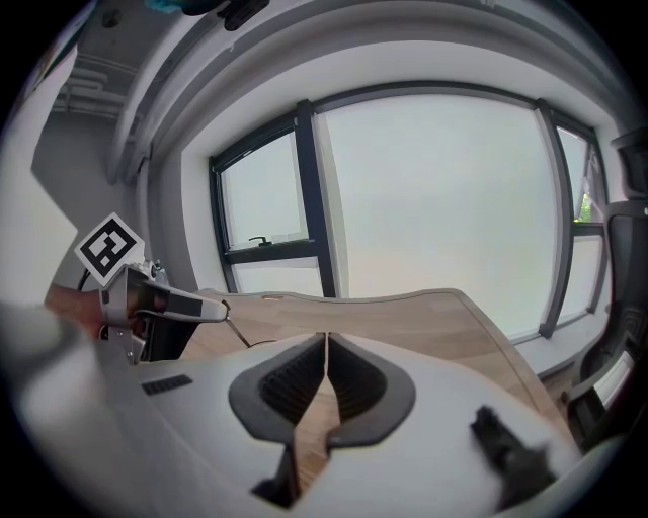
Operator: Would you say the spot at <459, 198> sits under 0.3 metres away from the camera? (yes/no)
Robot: no
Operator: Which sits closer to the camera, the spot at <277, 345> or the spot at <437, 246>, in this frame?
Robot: spot at <277, 345>
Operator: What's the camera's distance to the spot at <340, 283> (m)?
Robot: 0.901
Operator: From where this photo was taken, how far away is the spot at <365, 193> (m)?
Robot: 0.783
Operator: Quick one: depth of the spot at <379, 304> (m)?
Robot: 0.424
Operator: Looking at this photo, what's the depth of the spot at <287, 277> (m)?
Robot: 1.038
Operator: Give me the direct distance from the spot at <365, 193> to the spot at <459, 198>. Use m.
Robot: 0.509
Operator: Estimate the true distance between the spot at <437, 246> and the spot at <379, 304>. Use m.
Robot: 0.558
